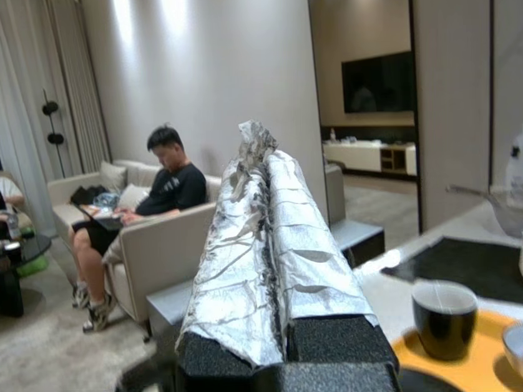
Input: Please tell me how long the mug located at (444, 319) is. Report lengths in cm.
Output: 12.3 cm.
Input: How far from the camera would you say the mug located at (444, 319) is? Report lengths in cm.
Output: 59.7 cm.
